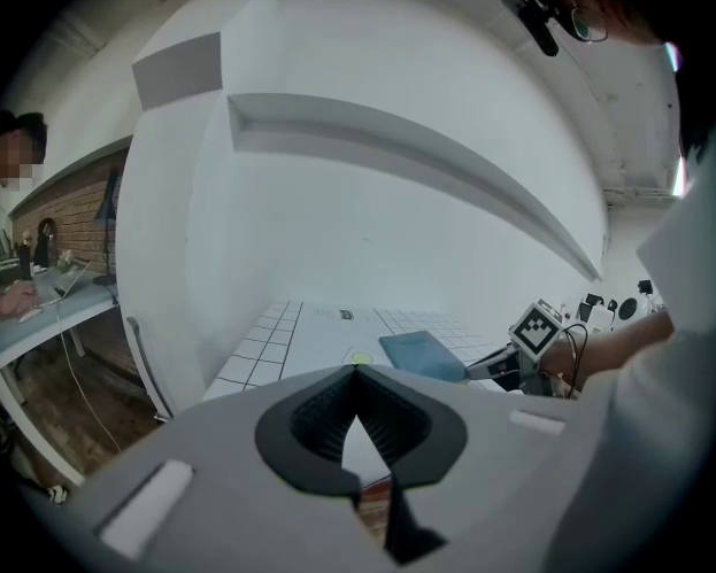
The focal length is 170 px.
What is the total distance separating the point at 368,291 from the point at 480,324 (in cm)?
76.8

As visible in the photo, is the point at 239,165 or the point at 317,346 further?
the point at 239,165

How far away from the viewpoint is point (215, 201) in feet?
1.471

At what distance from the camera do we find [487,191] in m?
0.725

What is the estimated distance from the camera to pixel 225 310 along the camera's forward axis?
61.0 centimetres

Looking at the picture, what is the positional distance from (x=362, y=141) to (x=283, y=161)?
31.8 cm

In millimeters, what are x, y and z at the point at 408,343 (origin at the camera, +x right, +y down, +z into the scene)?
(134, 154, 440)

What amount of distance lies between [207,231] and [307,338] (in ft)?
1.566

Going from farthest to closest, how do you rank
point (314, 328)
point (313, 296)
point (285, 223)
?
point (313, 296)
point (285, 223)
point (314, 328)

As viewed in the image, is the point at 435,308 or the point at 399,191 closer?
the point at 399,191

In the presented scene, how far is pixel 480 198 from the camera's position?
0.727m

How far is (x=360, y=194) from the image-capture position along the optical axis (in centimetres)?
61.8

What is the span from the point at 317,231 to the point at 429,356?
549 millimetres

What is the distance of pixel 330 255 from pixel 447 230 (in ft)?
1.787

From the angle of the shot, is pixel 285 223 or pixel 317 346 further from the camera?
pixel 285 223

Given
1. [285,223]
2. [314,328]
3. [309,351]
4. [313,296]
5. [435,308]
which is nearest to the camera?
[309,351]

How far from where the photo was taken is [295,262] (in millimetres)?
632

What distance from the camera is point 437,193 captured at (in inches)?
26.64

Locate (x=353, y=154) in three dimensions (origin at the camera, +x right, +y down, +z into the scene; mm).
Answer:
(-17, -512, 572)

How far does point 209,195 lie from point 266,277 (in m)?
0.350

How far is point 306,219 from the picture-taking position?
60.2 centimetres

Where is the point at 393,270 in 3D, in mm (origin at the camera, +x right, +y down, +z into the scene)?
(150, -68, 719)

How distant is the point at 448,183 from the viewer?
67.5cm
